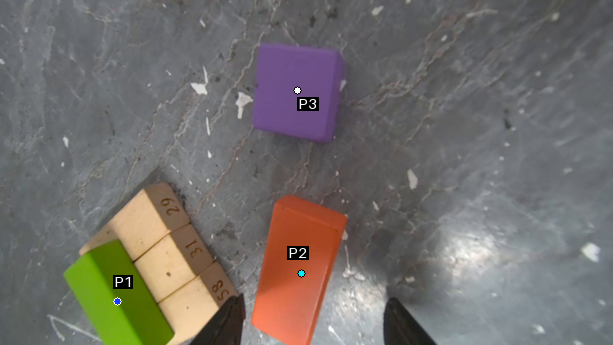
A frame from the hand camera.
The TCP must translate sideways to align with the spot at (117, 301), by 9.5 cm left.
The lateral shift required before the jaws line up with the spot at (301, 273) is 0.4 cm left.
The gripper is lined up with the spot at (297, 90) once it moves 0.4 cm left and 7.6 cm up.
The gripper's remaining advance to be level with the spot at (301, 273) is 0.7 cm.
